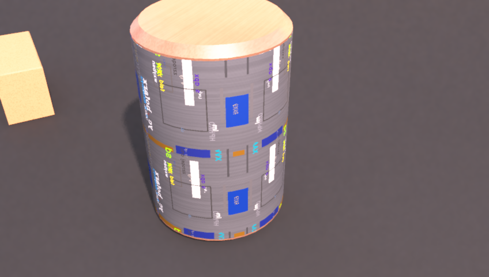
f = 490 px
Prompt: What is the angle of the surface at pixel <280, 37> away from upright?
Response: 45 degrees

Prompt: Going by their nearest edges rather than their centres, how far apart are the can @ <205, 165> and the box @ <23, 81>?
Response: 0.12m

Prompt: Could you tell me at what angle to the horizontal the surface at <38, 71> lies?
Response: 89 degrees

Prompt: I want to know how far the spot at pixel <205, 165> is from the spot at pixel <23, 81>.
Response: 0.18m

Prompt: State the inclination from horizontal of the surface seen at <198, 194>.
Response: 90 degrees

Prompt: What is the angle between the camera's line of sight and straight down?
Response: 56 degrees

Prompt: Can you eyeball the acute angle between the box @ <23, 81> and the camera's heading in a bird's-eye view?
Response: 27 degrees

